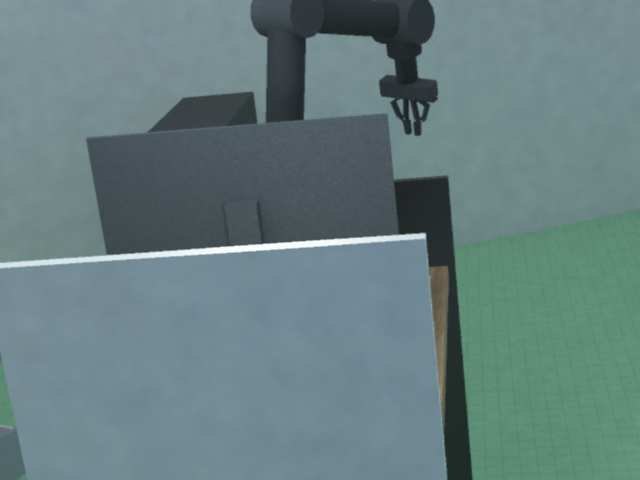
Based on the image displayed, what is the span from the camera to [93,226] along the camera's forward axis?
14.976 ft

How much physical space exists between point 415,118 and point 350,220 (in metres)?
0.558

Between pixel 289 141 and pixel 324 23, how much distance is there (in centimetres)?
34.9

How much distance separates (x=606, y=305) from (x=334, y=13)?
7.604 feet

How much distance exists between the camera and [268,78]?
86.75 inches

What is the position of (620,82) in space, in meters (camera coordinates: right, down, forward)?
(1.261, -0.661, 4.999)

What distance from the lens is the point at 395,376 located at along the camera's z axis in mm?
1544

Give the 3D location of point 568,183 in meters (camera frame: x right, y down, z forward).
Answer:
(1.057, -0.240, 5.065)

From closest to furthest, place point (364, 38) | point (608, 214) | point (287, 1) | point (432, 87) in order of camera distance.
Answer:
point (287, 1)
point (432, 87)
point (364, 38)
point (608, 214)

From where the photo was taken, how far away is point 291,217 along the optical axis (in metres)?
2.023

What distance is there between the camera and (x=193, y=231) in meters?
2.056

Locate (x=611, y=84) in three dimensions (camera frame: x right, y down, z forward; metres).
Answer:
(1.221, -0.651, 4.990)

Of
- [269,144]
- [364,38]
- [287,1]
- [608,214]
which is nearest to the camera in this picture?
[269,144]

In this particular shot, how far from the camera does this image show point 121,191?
2050mm

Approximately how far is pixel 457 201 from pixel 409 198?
2.431 metres

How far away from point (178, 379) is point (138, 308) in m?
0.111

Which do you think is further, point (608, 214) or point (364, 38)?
point (608, 214)

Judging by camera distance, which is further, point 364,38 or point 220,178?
point 364,38

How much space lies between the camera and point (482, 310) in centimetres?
430.8

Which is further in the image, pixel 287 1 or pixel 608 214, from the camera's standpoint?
pixel 608 214

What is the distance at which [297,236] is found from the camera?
2.033 meters

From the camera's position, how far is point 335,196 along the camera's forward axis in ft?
6.564

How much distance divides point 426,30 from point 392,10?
0.092 metres
